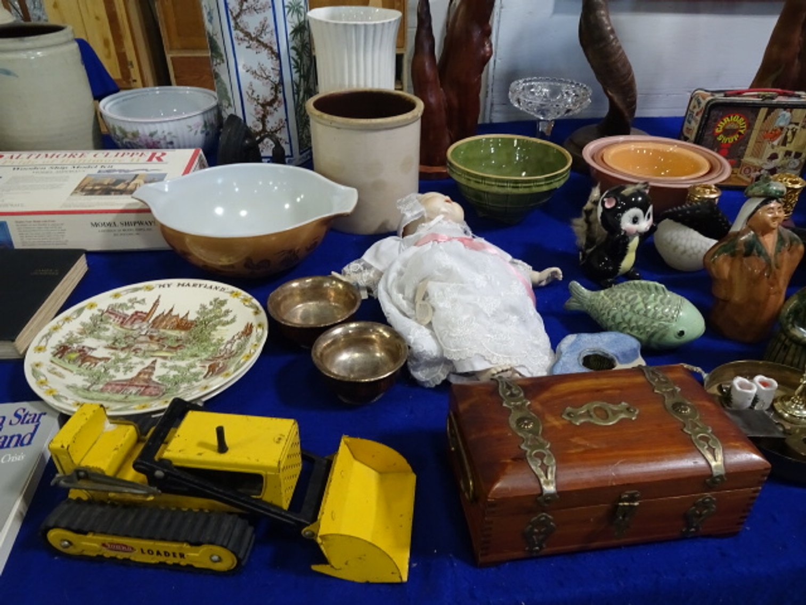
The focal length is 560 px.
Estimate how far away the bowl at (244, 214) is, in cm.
82.9
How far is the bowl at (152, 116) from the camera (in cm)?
117.6
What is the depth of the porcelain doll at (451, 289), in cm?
75.0
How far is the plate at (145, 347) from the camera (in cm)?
66.7
